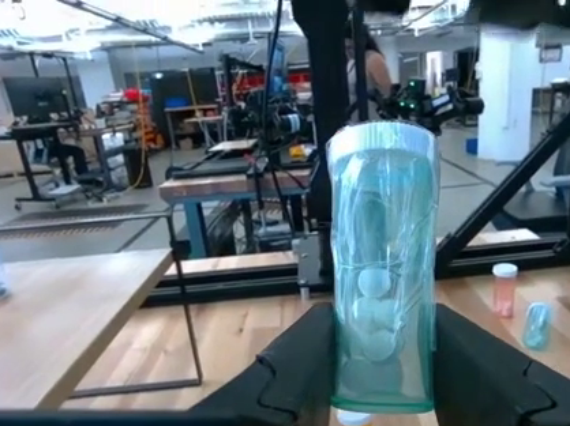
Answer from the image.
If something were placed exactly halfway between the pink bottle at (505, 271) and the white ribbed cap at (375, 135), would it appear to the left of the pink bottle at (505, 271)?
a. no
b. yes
b

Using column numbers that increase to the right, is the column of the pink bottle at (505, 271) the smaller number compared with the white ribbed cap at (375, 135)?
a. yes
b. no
b

